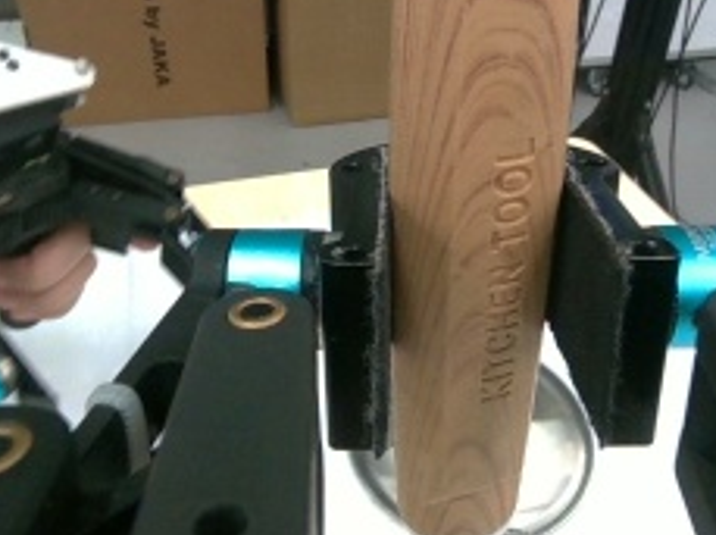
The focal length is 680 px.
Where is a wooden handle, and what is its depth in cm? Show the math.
Pixel: (486, 161)
Edges: (392, 169), (564, 175)
Apparent span = sqrt((564 - 392)^2 + (175 - 169)^2) = 172 px
Actual span ≈ 2.3 cm
Distance = focal length * actual span / apparent span = 680 * 2.3 / 172 = 9.1 cm
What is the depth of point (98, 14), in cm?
174.0
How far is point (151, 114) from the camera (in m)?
1.932
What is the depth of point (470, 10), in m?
0.078
